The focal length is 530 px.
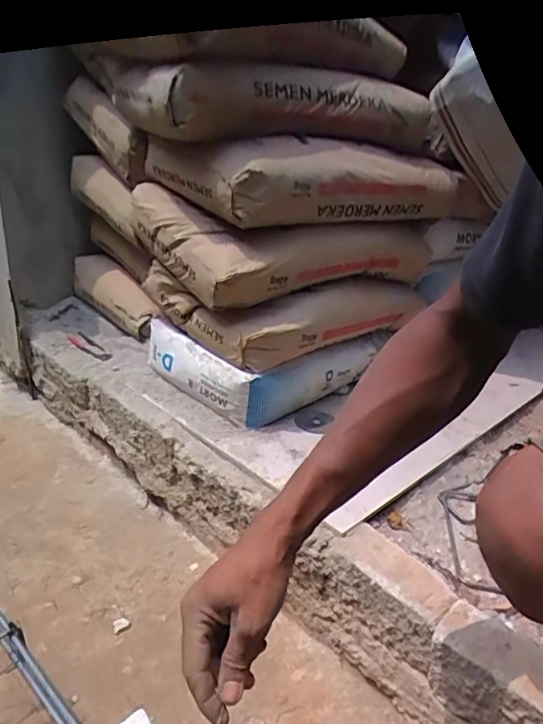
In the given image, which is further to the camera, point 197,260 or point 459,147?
point 459,147

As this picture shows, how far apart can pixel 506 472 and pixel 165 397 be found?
33.46 inches

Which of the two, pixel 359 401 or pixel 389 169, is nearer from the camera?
pixel 359 401

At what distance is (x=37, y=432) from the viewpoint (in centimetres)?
138.7

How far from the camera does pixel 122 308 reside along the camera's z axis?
1.279 m

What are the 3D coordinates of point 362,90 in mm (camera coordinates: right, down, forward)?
(173, -517, 1015)

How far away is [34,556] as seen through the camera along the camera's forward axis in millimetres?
999

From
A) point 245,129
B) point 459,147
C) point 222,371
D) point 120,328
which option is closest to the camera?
point 245,129

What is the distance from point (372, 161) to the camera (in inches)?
40.83

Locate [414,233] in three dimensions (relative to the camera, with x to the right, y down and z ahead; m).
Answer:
(0.310, -0.279, 1.154)

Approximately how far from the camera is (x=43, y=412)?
1.483 metres

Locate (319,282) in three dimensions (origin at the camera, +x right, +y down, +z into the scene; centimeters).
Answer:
(9.2, -15.2, 102.9)

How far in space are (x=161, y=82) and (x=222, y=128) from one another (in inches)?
6.09

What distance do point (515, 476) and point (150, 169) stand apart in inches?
36.59

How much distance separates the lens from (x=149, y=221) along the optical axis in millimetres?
1035

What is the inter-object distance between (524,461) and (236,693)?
0.273 meters

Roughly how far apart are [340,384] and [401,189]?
0.419m

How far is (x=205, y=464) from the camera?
3.129ft

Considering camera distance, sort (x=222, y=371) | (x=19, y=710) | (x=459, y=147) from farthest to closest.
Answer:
1. (x=459, y=147)
2. (x=222, y=371)
3. (x=19, y=710)

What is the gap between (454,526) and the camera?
0.878m

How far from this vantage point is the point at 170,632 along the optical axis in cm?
84.7

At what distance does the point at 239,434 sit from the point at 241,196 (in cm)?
42.3

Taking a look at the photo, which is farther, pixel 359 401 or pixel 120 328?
pixel 120 328
